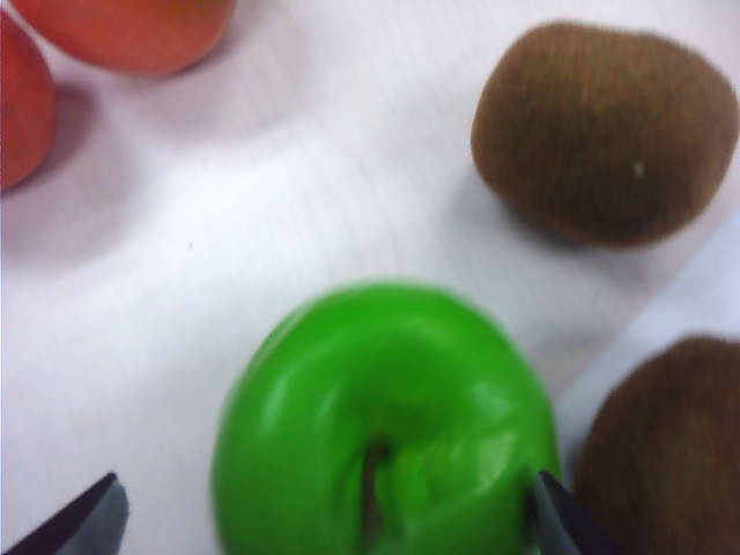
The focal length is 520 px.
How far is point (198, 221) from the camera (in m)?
0.193
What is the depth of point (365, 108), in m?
0.197
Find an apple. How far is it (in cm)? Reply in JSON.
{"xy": [389, 422], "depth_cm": 10.6}
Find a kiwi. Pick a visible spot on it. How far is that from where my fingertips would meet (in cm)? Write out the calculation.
Where the fingertips would meet: at (327, 480), depth ≈ 9.6 cm
Kiwi: at (606, 132), depth ≈ 13.4 cm
Forward = object depth - fingertip depth = 13.4 - 9.6 = 3.8 cm
Right of the fingertips ≈ 6.7 cm
Down from the fingertips ≈ -7.3 cm
Total distance = √(forward² + right² + down²) = √(3.8² + 6.7² + (-7.3)²) = 10.6 cm
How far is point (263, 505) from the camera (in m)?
0.101
